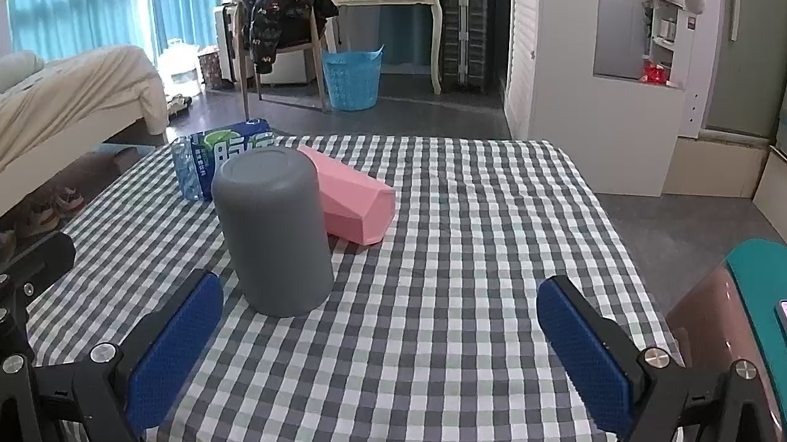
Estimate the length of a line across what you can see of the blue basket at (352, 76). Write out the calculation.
Physical span ≈ 29.4 cm
Edges: (326, 82), (378, 79)
Apparent span = √((378 - 326)² + (82 - 79)²) = 52 px
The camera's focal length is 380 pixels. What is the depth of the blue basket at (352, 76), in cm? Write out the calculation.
Distance = focal length · physical span / apparent span = 380 · 29.4 / 52 = 214.8 cm
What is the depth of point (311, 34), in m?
1.904
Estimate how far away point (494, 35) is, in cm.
224.8
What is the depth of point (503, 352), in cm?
21.0
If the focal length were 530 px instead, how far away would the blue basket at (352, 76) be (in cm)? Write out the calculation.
Distance = focal length · physical span / apparent span = 530 · 29.4 / 52 = 299.7 cm
